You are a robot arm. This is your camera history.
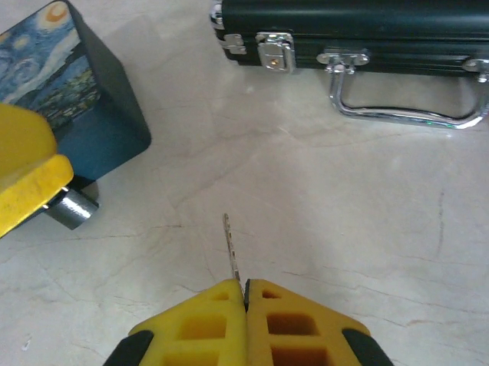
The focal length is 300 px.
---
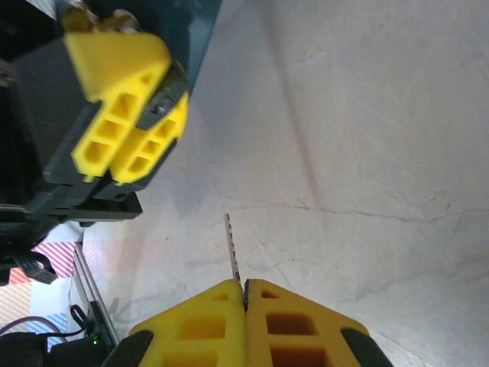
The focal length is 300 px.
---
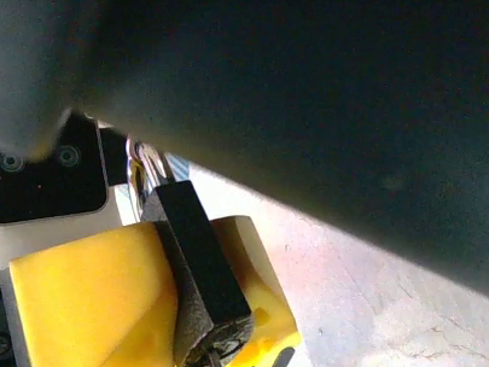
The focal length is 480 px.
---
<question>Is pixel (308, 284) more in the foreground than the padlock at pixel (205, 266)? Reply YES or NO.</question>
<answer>NO.</answer>
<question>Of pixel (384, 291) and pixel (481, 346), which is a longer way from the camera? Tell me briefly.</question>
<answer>Pixel (384, 291) is deeper.</answer>
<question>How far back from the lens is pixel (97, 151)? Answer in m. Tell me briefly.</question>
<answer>Approximately 0.169 metres.</answer>
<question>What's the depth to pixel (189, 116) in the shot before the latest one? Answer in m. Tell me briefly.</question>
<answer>Looks like 0.267 metres.</answer>
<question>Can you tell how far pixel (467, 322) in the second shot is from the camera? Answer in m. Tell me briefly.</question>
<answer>Somewhere near 0.100 metres.</answer>
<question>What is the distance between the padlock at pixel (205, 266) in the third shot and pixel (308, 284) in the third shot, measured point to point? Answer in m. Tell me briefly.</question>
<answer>Roughly 0.199 metres.</answer>
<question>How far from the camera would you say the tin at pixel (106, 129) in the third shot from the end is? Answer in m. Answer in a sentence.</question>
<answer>The tin at pixel (106, 129) in the third shot from the end sits about 0.228 metres away.</answer>
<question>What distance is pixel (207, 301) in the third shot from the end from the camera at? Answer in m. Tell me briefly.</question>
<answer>Its depth is about 0.076 metres.</answer>
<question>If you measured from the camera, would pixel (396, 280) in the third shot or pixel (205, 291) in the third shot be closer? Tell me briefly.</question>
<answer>It's pixel (205, 291) in the third shot.</answer>
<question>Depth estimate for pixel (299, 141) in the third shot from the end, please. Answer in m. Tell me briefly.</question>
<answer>Approximately 0.240 metres.</answer>
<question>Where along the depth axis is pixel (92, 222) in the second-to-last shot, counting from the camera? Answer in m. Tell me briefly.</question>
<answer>I'd estimate 0.166 metres.</answer>
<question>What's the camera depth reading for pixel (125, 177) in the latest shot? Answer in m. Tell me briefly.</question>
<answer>Looks like 0.177 metres.</answer>
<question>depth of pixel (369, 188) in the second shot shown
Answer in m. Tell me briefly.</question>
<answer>0.130 metres.</answer>
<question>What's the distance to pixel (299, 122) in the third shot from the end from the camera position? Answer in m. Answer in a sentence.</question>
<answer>Pixel (299, 122) in the third shot from the end sits about 0.245 metres away.</answer>
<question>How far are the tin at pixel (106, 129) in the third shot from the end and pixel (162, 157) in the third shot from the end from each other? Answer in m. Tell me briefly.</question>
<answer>That's roughly 0.054 metres.</answer>
